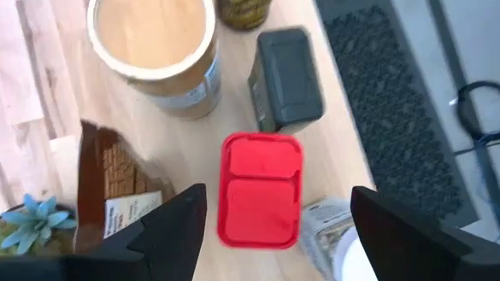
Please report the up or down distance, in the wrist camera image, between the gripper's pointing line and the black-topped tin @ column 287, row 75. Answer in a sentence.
From the hand camera's perspective, the black-topped tin @ column 287, row 75 is offset from the gripper centerline by 4.0 cm up.
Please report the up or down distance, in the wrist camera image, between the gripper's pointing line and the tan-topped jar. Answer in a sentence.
From the hand camera's perspective, the tan-topped jar is offset from the gripper centerline by 6.0 cm up.
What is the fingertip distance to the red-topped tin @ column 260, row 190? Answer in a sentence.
The red-topped tin @ column 260, row 190 is located 2.7 cm from the end effector's fingertips.
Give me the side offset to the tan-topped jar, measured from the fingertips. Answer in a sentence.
The side offset from the fingertips to the tan-topped jar works out to 5.7 cm left.
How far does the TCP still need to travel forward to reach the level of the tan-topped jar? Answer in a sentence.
Counting only the direction the gripper points, the tan-topped jar is ahead of the jaw tips by 4.2 cm.
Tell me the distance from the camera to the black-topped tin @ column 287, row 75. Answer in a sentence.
The z-distance from the camera to the black-topped tin @ column 287, row 75 is 16.1 cm.
